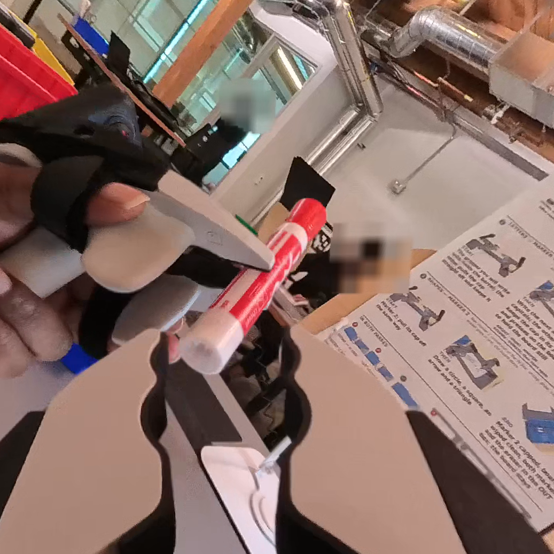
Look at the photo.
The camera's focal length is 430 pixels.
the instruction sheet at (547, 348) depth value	46.5 centimeters
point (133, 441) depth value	7.8 centimeters
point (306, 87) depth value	550.1 centimeters
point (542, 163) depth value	458.6 centimeters
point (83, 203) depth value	16.1 centimeters
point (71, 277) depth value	19.0 centimeters
